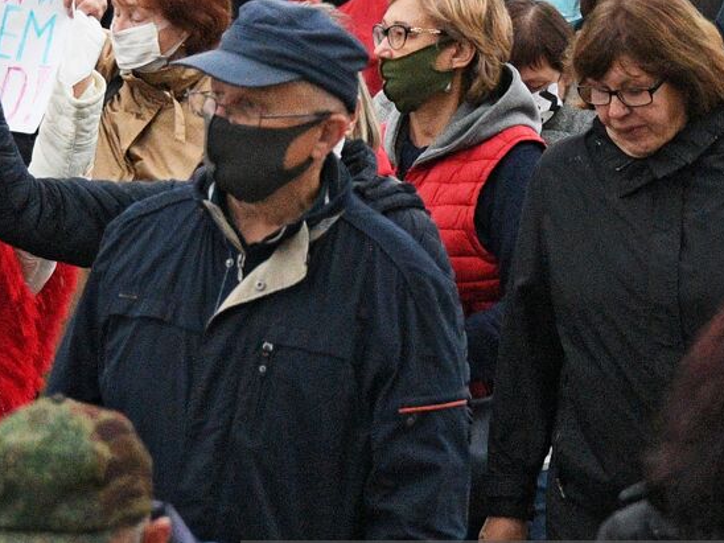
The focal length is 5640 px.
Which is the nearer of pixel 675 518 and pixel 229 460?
pixel 675 518

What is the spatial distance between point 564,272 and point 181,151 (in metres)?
2.28

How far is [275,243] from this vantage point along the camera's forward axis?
33.6 feet

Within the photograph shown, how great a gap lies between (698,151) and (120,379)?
6.65 feet

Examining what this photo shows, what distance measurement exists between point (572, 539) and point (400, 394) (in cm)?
220

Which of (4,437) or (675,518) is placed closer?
(4,437)

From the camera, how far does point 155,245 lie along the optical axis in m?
10.4

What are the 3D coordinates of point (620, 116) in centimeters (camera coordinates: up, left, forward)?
(33, -55, 1195)

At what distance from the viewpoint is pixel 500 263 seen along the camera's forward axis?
13.9 metres

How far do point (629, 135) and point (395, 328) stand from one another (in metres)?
1.95

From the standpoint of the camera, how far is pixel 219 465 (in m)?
10.1

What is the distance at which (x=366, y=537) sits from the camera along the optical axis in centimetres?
1027

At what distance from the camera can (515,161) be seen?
1388cm

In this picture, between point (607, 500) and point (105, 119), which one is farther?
point (105, 119)

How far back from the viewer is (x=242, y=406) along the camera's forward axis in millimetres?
10102

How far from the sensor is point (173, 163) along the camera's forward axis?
14132 mm

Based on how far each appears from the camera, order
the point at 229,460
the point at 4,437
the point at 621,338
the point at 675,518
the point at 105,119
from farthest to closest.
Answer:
the point at 105,119 > the point at 621,338 > the point at 229,460 > the point at 675,518 > the point at 4,437

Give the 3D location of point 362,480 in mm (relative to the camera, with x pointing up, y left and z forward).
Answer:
(-380, -1, 10272)

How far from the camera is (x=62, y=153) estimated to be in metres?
12.8

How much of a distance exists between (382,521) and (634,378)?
1.80 meters

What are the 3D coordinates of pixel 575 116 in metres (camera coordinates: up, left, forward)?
(0.44, -0.61, 16.11)

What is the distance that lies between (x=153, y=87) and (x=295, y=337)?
13.4ft

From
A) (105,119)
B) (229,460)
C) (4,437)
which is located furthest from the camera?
(105,119)
